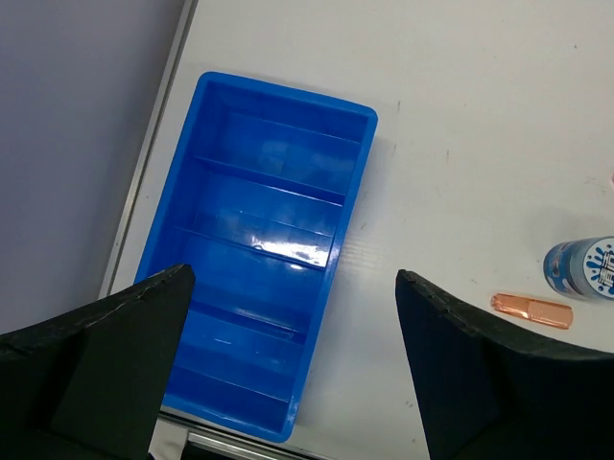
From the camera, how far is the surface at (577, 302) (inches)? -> approximately 16.7 in
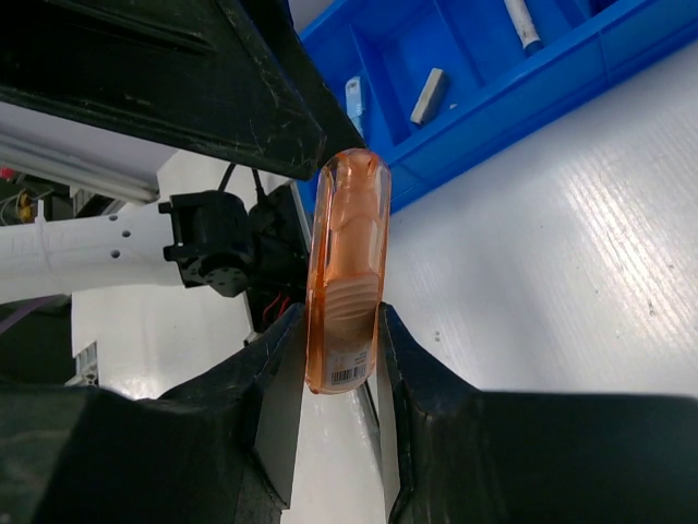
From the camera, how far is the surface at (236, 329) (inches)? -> approximately 21.2 in
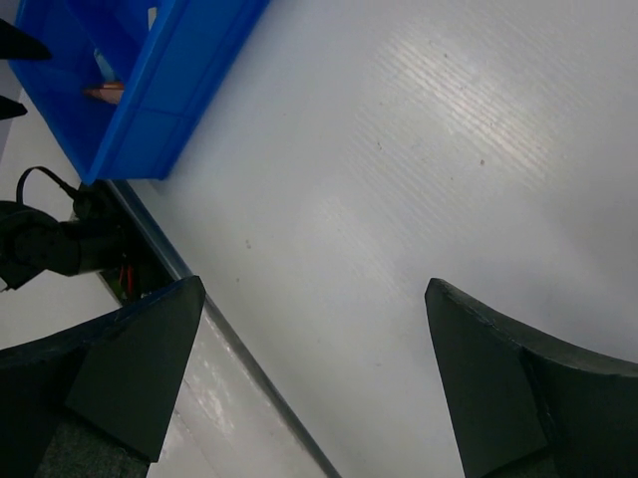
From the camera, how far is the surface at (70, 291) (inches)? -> approximately 22.4 in
